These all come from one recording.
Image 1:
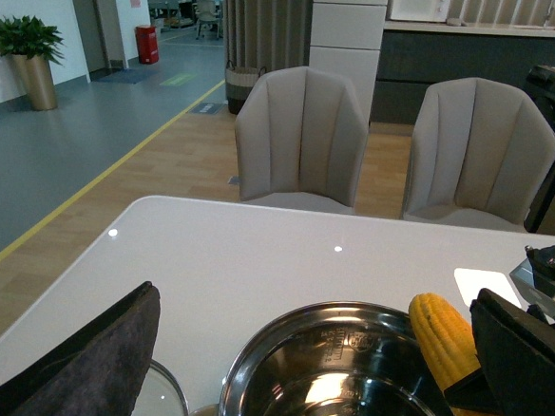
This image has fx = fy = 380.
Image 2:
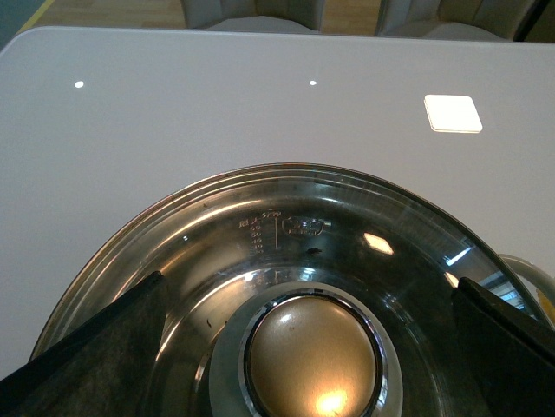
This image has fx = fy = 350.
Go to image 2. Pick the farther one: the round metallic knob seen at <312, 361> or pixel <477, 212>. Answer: pixel <477, 212>
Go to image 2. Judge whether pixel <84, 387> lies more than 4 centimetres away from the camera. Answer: yep
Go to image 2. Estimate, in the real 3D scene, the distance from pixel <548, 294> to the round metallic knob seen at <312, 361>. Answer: 17.1 centimetres
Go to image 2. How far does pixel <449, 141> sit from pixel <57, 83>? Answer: 55.6 centimetres
